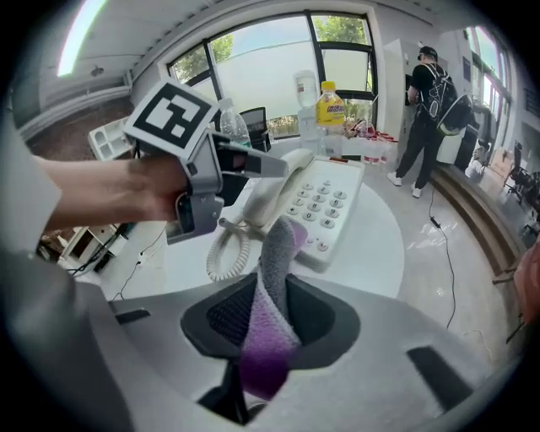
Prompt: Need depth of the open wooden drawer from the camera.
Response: The camera can't see the open wooden drawer from here.

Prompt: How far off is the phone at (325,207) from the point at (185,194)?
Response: They're about 0.186m apart.

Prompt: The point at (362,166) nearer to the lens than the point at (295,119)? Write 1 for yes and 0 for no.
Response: 1

